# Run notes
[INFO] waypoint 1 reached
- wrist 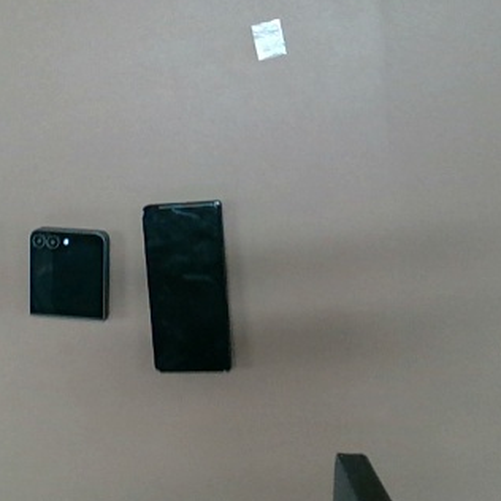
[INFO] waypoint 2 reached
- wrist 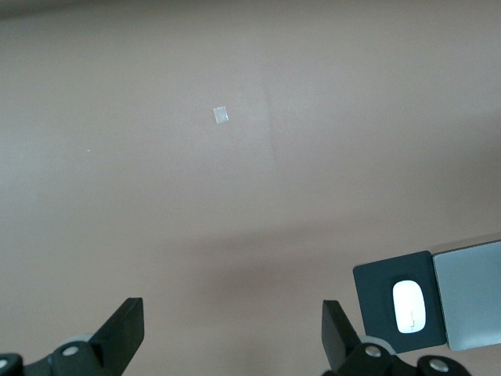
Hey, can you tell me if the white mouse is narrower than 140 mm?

Yes

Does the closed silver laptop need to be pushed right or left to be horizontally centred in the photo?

left

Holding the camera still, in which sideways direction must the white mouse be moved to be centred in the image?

left

